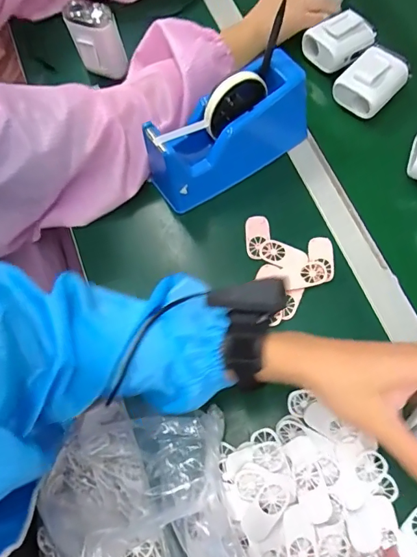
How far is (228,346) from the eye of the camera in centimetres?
34.0

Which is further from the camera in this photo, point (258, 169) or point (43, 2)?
point (43, 2)

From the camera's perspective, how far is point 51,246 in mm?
625

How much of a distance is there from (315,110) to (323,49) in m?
0.106

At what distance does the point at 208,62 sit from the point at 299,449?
47.6 centimetres

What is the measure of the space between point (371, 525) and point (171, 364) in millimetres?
240

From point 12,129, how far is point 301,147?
337 millimetres

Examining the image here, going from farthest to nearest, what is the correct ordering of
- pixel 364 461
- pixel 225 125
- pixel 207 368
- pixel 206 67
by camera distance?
pixel 206 67 → pixel 225 125 → pixel 364 461 → pixel 207 368

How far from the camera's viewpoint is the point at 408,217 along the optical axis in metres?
0.568

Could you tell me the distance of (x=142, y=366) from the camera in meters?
0.360

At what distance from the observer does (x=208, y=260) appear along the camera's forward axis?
53.8cm

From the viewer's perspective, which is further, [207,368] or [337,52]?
[337,52]

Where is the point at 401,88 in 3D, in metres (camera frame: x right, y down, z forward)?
(0.261, -0.254, 0.581)

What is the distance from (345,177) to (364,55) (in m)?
0.157

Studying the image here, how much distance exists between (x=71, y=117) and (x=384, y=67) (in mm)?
393

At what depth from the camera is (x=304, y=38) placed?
62.1 centimetres

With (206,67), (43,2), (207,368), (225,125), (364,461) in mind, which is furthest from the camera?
(43,2)

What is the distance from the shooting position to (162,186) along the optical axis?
536mm

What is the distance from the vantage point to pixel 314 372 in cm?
31.9

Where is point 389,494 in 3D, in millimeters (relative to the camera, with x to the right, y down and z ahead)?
(177, 211, 380)

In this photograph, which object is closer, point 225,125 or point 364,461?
point 364,461

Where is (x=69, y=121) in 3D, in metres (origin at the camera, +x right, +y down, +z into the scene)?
(-0.154, -0.173, 0.512)

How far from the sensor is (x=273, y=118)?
0.520 metres
